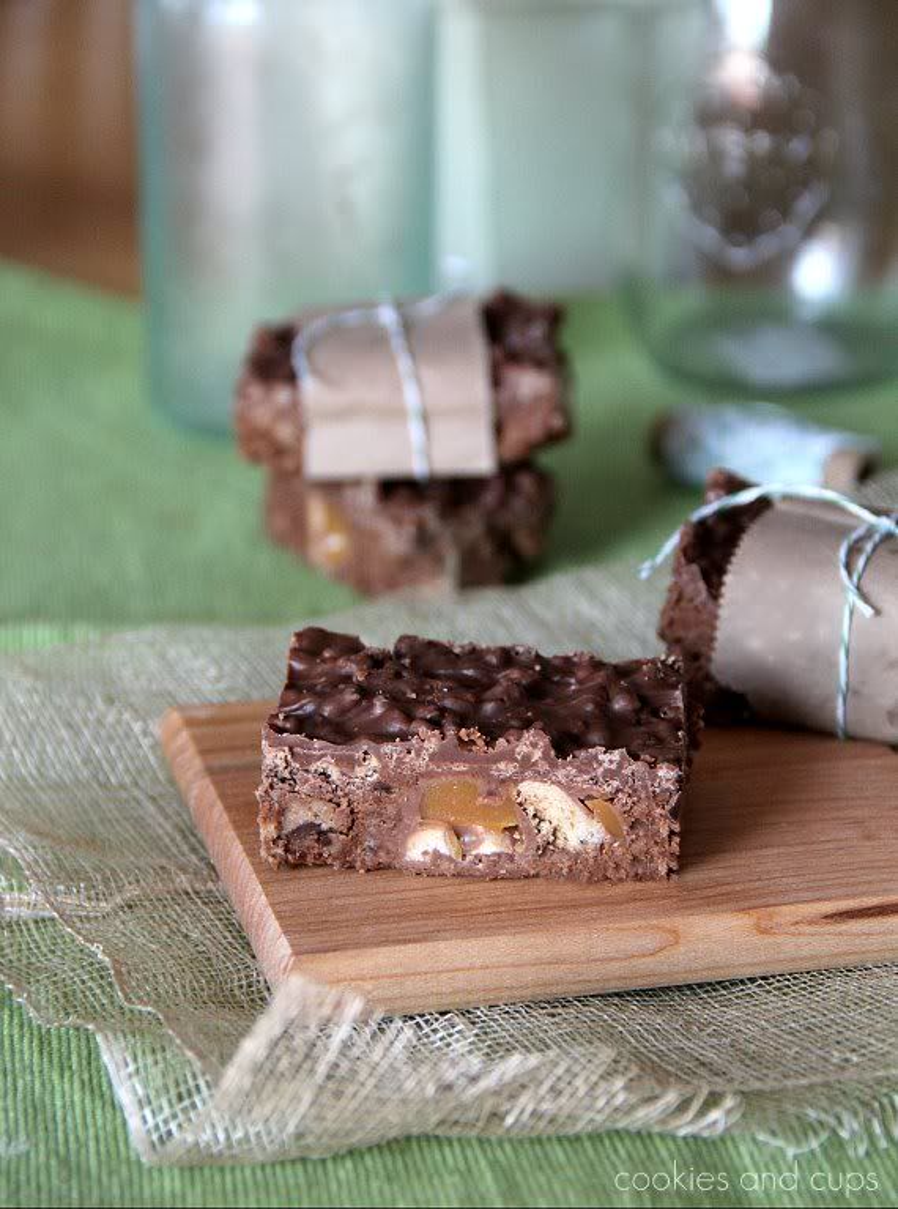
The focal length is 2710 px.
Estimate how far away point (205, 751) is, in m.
0.52
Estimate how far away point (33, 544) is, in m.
0.67
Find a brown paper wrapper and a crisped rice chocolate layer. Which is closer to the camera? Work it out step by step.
Brown paper wrapper: at (378, 401), depth ≈ 62.2 cm
Crisped rice chocolate layer: at (481, 697), depth ≈ 47.8 cm
Depths: 47.8 < 62.2
Answer: crisped rice chocolate layer
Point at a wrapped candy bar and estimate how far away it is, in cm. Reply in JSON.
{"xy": [407, 437], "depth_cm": 62.2}
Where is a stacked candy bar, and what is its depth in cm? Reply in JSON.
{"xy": [413, 509], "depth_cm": 62.9}
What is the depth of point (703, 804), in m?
0.50
